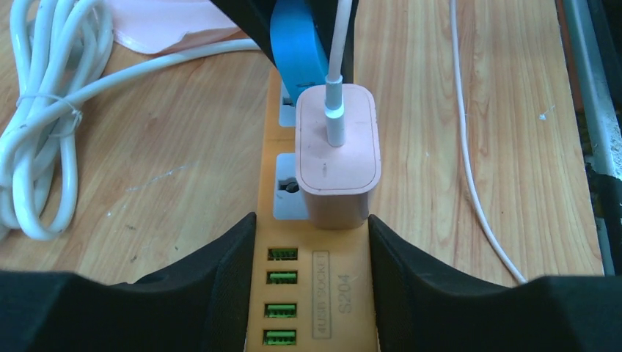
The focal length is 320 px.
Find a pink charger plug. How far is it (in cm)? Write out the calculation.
Pixel: (337, 171)
Endpoints: (295, 156), (380, 156)
Span in pixels = 380 - 295 = 85 px
Real span ≈ 2.7 cm
Depth = focal length · real span / span in pixels = 320 · 2.7 / 85 = 10.2 cm
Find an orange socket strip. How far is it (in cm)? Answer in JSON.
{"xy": [327, 324], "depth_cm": 11.6}
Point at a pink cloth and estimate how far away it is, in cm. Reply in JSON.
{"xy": [161, 26], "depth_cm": 24.2}
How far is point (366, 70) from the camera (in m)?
0.216
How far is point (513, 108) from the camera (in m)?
0.194
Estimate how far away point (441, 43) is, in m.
0.223
